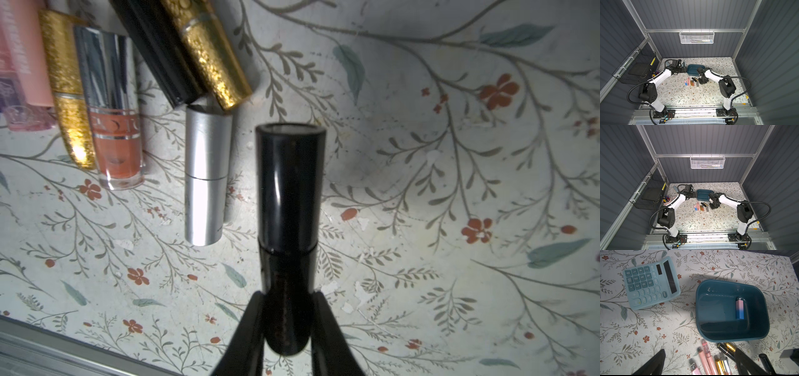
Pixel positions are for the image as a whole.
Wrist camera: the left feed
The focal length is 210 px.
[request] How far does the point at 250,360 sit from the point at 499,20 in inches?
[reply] 6.3
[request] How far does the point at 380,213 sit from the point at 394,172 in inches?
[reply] 1.0
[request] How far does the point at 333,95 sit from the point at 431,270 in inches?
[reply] 5.0
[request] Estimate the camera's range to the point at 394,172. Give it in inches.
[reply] 4.8
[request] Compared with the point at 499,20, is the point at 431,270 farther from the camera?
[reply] yes
